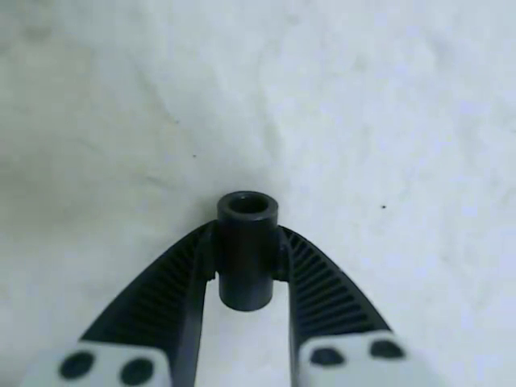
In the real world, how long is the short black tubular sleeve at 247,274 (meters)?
0.041 meters.
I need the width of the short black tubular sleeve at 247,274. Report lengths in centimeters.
Best guess: 2.2 centimeters.
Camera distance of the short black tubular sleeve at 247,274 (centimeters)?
Close to 11.9 centimeters.
